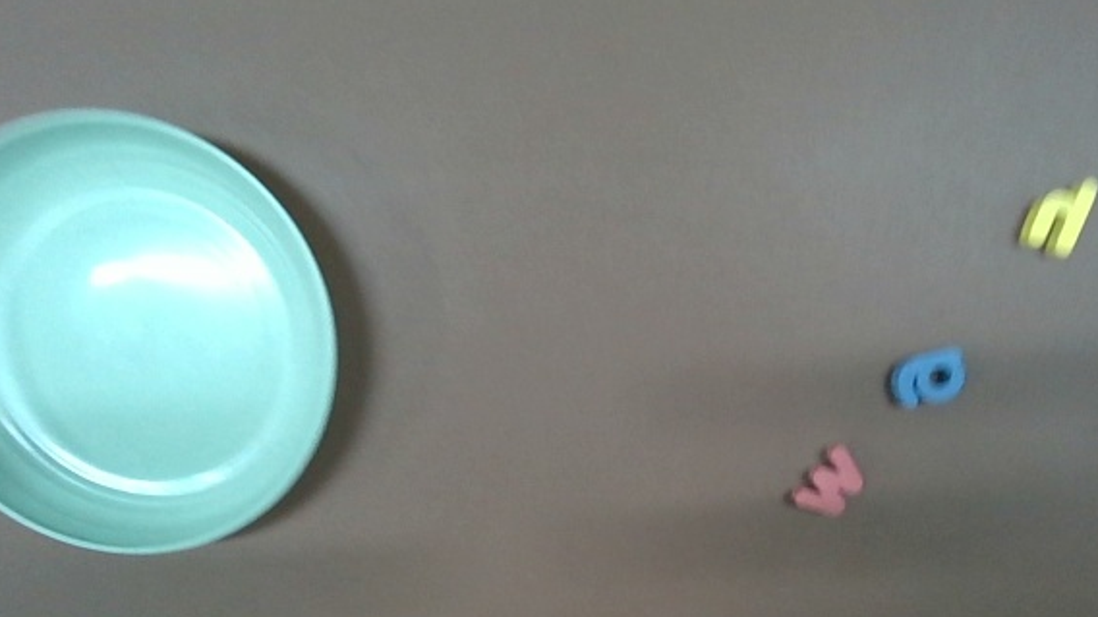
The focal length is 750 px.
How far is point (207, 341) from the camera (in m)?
0.36
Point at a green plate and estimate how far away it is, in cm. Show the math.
Position in the image: (149, 337)
Edge pixels: (149, 118), (149, 552)
Apparent size = 552 - 118 = 434 px
Real size ≈ 19.6 cm
Distance = focal length × real size / apparent size = 750 × 19.6 / 434 = 33.9 cm
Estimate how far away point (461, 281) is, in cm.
35.9
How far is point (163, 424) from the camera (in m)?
0.36
